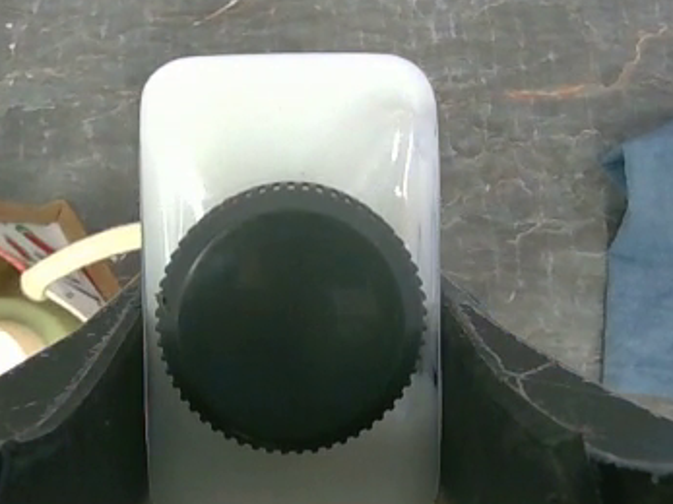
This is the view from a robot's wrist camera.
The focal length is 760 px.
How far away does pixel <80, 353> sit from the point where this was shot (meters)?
0.100 meters

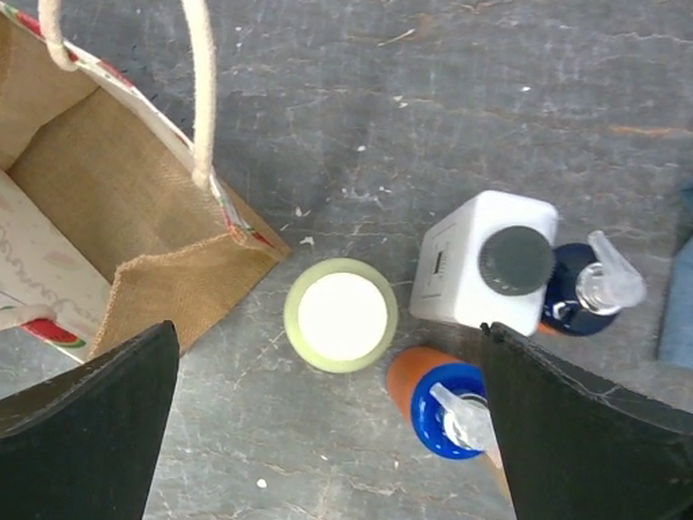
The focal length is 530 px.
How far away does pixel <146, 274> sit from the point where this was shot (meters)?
0.290 meters

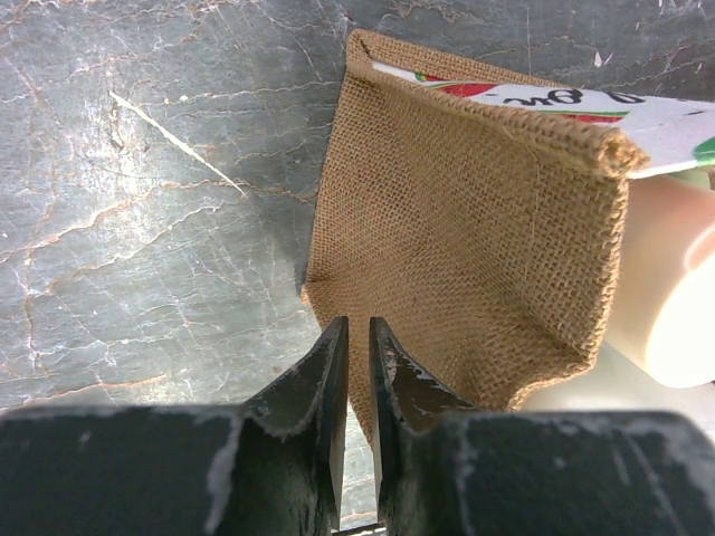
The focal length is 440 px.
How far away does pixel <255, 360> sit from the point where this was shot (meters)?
0.257 meters

